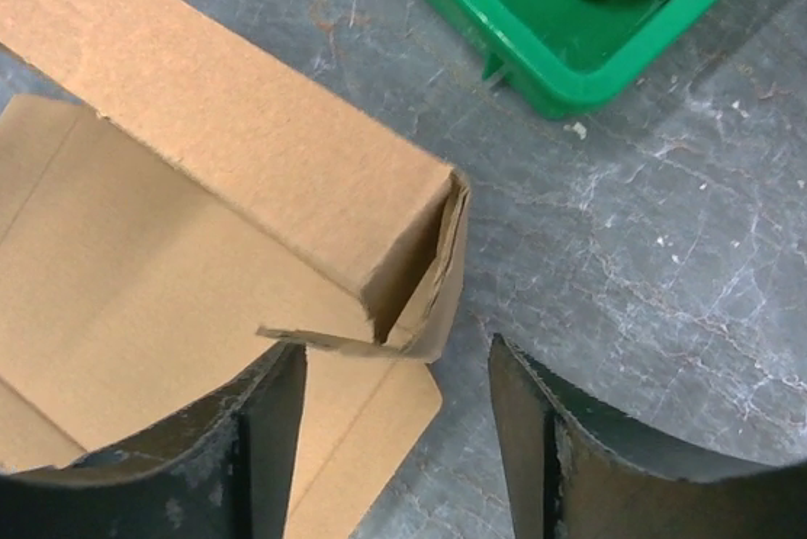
Right now, the box located at <192, 217> is sixteen centimetres from the gripper tips.
